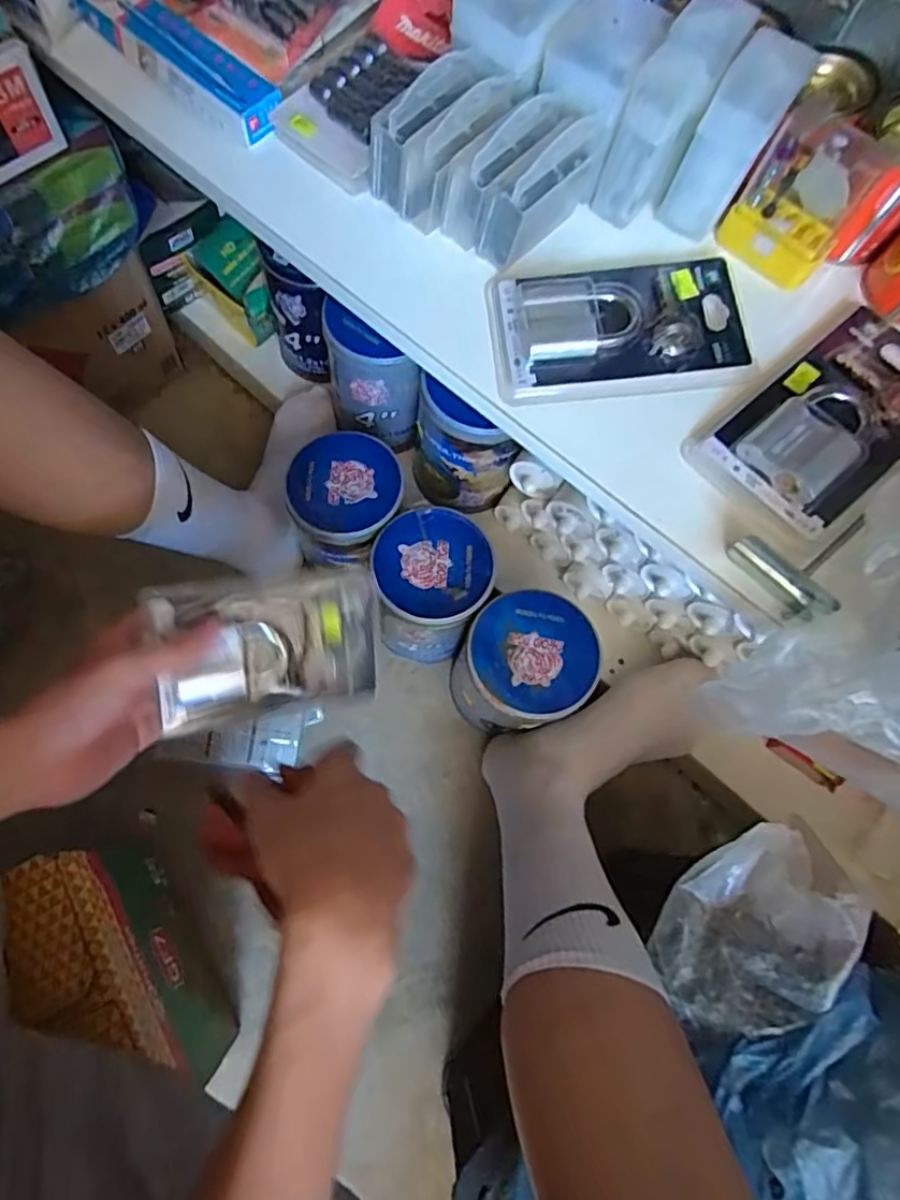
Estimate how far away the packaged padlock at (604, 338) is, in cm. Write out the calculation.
Opposite edges: (494, 343), (741, 318)
Physical size ≈ 15.5 cm
Apparent size = √((741 − 494)² + (343 − 318)²) = 248 px
Focal length ≈ 620 px
Depth = focal length × physical size ÷ apparent size = 620 × 15.5 ÷ 248 = 38.8 cm
